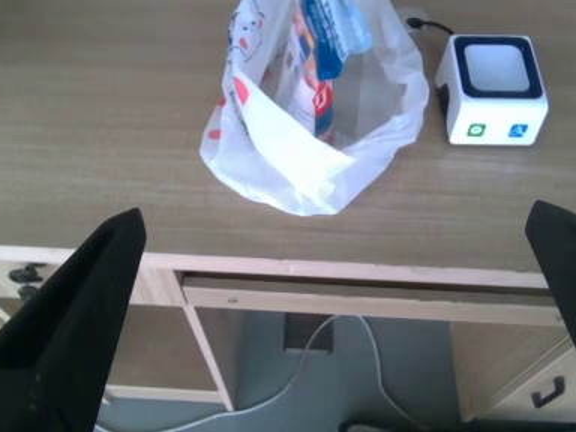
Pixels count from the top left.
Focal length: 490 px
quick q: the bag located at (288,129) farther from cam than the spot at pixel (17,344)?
yep
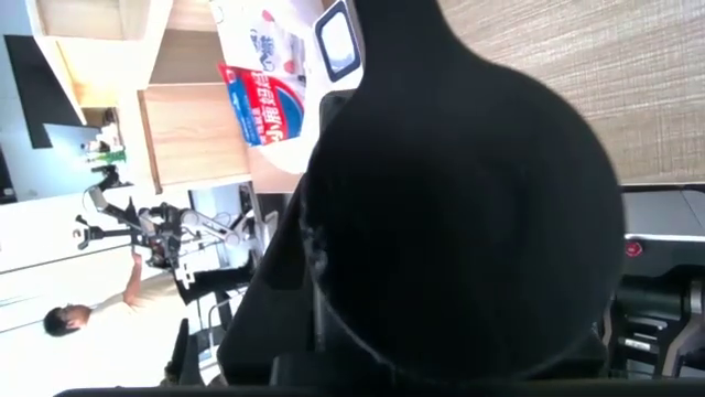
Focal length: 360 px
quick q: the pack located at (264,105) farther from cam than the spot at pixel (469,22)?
yep
